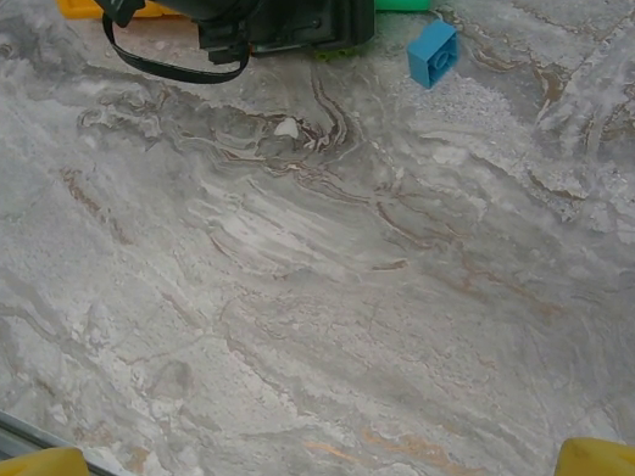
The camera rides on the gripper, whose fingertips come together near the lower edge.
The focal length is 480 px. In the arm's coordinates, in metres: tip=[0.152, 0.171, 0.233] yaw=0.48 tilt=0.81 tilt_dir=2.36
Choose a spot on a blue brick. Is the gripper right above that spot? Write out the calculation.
Blue brick: pixel (433, 54)
Where the gripper would land: (430, 450)
Gap right in the picture: about 0.028 m
Gap up in the picture: about 0.263 m
Picture right, in the arm's axes = (cos(yaw), sin(yaw)) = (cos(0.48), sin(0.48)) = (0.887, 0.462)
Picture up, in the arm's axes = (-sin(yaw), cos(yaw)) = (-0.462, 0.887)
Move = gap right * picture right + gap up * picture up = 0.028 * (0.887, 0.462) + 0.263 * (-0.462, 0.887) = (-0.097, 0.246) m
Goal = tip + move = (0.152, 0.171) + (-0.097, 0.246) = (0.055, 0.417) m
Distance to move = sqrt((-0.097)^2 + 0.246^2) = 0.264 m
Lined up (within 0.02 m)? 0.264 >= 0.02, so no
